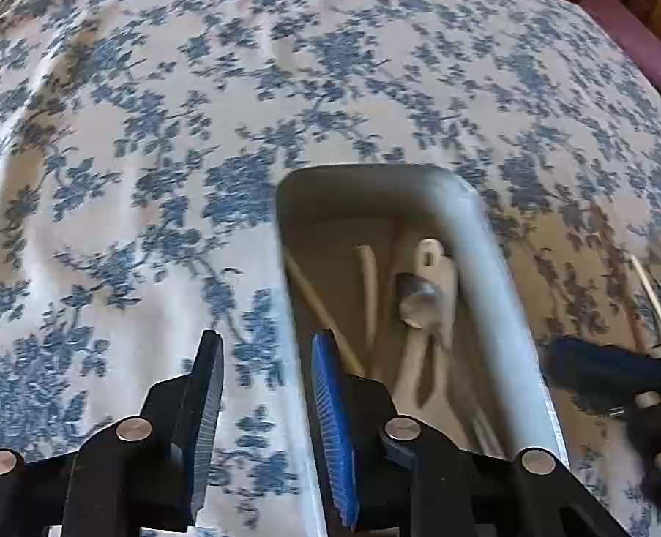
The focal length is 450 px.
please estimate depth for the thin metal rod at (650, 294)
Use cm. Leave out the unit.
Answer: 32.0
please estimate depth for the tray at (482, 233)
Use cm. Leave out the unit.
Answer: 25.3
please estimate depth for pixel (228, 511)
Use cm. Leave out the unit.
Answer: 19.7
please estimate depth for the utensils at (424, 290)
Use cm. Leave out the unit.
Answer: 27.5
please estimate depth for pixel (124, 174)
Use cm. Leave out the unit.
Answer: 28.5
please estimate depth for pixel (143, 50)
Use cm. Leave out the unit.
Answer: 35.8
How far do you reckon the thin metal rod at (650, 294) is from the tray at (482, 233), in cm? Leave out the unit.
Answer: 20.9
